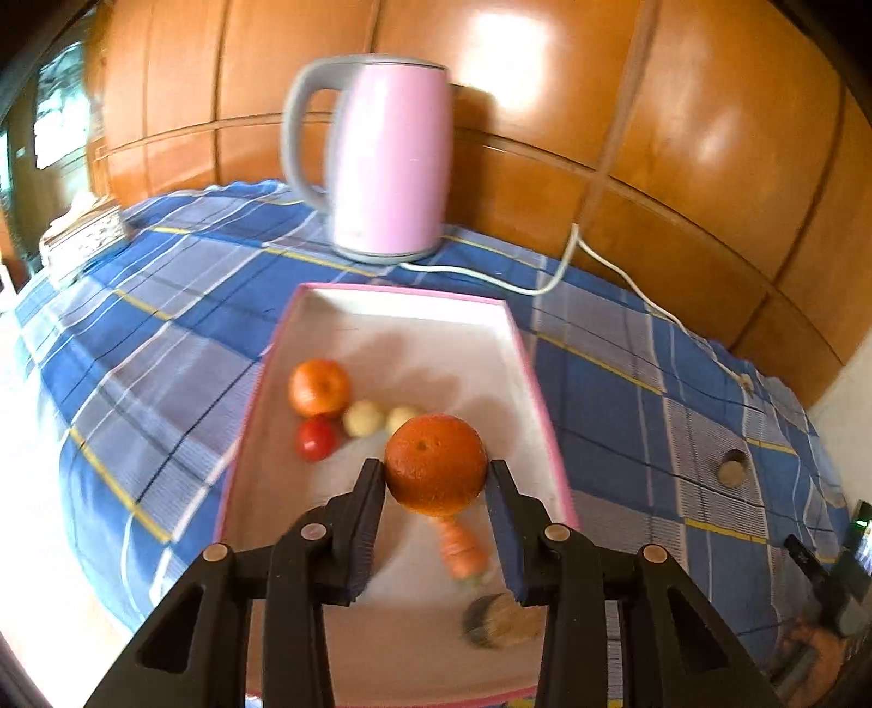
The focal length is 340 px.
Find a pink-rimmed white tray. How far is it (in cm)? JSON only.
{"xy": [486, 354], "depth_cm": 28.7}
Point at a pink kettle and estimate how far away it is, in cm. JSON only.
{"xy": [381, 158], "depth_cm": 28.1}
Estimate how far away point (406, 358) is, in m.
0.267
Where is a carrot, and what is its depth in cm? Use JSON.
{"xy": [462, 549], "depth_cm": 15.7}
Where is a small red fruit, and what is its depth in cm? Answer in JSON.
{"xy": [316, 438], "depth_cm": 18.4}
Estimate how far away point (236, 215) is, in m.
0.436
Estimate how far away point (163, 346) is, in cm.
23.6
